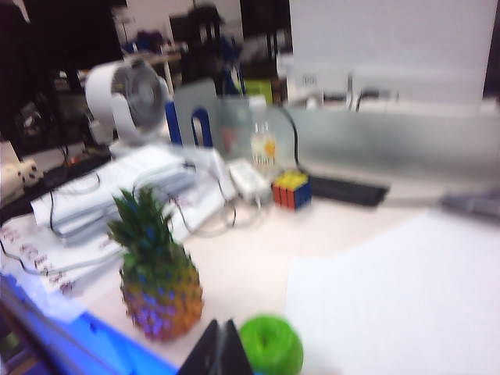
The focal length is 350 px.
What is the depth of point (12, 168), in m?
0.97
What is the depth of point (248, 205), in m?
0.79
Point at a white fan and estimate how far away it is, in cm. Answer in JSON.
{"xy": [128, 98], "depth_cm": 99.8}
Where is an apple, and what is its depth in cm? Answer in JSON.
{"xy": [271, 345], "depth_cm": 37.5}
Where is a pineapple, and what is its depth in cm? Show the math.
Position in the image: (159, 294)
Edges: (141, 186), (170, 339)
Span in the image = √((170 − 141)² + (339 − 186)²) = 156 px
Real span ≈ 20.7 cm
Depth = focal length × real span / span in the image = 350 × 20.7 / 156 = 46.4 cm
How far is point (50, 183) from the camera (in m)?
0.95
